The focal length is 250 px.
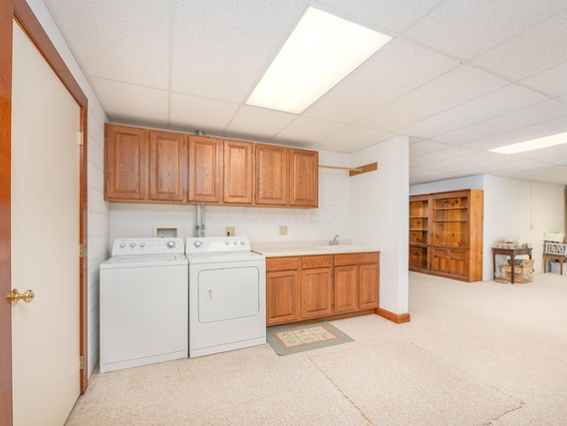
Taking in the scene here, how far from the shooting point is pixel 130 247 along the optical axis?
252 centimetres

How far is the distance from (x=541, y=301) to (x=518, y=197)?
3.07 m

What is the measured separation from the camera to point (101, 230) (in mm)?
2315

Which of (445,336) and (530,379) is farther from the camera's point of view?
(445,336)

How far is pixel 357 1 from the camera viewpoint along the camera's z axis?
1.31 m

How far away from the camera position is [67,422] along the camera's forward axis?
1545 millimetres

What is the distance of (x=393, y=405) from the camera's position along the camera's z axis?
5.88 feet

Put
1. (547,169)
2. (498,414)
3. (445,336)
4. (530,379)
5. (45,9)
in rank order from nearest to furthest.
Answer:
(45,9)
(498,414)
(530,379)
(445,336)
(547,169)

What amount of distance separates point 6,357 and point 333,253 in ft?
9.18

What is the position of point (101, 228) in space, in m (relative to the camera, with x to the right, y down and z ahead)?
(-1.72, 0.15, 2.32)

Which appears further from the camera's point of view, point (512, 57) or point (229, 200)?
point (229, 200)

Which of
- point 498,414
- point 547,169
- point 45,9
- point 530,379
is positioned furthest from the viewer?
point 547,169

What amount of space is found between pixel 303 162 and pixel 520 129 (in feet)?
8.24

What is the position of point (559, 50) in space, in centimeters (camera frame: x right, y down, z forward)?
(173, -102, 169)

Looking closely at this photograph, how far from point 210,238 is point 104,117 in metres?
1.64

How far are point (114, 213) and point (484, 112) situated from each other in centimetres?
399

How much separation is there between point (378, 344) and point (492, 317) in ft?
6.57

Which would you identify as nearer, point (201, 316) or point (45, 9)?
point (45, 9)

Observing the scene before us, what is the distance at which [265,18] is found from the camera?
1.40 meters

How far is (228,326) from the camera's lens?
2.47 meters

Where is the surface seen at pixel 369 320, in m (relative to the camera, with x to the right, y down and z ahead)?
(1.08, 1.37, 3.30)

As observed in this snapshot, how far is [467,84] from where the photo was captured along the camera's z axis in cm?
209

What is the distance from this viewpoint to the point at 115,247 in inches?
97.7
